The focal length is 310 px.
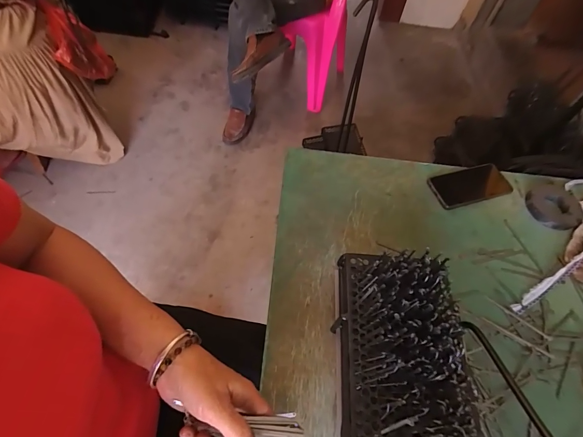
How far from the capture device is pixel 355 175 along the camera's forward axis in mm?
627

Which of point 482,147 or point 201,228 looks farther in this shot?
point 482,147

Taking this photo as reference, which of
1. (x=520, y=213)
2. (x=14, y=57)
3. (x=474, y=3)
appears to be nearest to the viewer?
(x=520, y=213)

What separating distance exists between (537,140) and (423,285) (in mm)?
1213

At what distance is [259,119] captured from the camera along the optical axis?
5.242 ft

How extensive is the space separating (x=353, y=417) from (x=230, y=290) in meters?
0.808

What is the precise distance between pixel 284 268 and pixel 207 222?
83.3 centimetres

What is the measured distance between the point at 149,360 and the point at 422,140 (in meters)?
1.802

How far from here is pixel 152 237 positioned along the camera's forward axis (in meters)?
1.183

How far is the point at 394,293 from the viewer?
0.371 meters

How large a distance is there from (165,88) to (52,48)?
74.5 cm

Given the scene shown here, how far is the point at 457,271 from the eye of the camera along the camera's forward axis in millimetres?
532

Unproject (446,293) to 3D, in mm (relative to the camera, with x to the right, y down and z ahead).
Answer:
(187, 91, 374)

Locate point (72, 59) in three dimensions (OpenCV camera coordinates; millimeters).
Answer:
(-733, -533, 1042)

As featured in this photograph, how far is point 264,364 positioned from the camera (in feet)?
1.408

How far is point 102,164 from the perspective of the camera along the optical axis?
4.500 feet

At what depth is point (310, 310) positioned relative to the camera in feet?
1.547

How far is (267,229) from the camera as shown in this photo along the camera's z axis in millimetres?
1254

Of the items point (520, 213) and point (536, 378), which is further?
point (520, 213)

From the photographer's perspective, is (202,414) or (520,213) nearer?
(202,414)

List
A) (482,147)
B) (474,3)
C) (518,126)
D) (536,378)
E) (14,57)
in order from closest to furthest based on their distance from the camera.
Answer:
(536,378), (14,57), (518,126), (482,147), (474,3)

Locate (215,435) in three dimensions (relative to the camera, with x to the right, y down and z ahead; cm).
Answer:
(-7.1, 20.4, 29.2)
